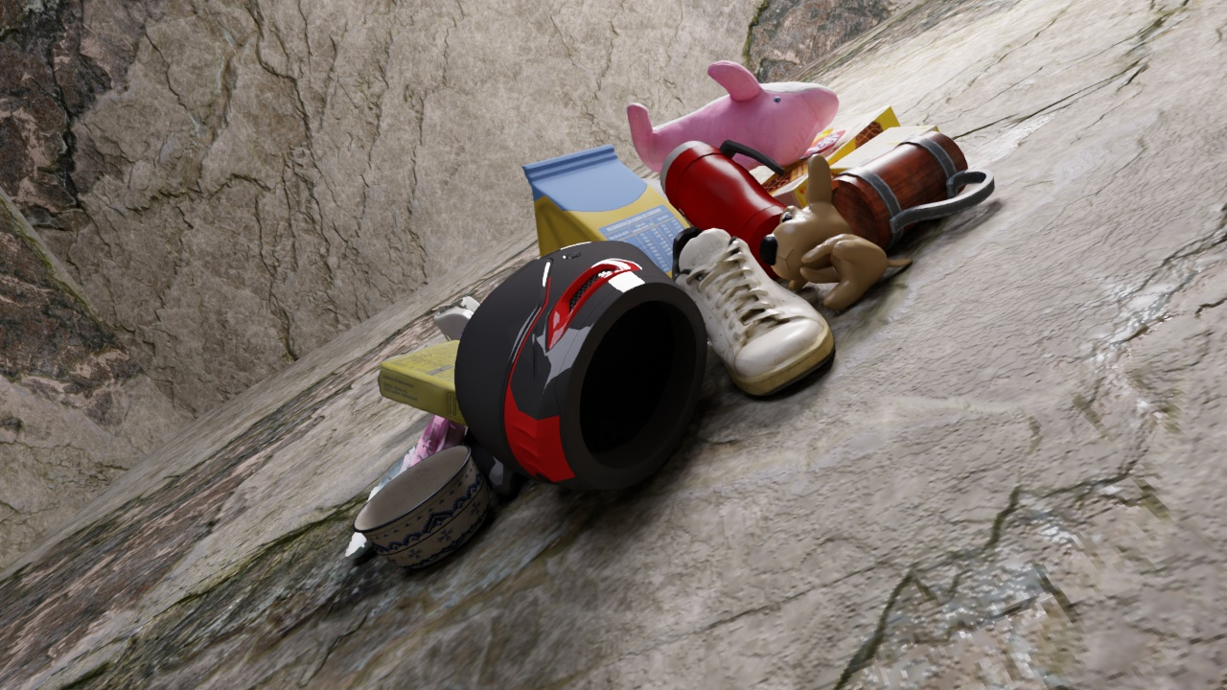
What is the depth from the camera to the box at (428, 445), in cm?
91.0
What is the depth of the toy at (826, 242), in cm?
76.1
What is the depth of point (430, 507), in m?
0.716
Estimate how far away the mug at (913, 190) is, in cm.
79.8
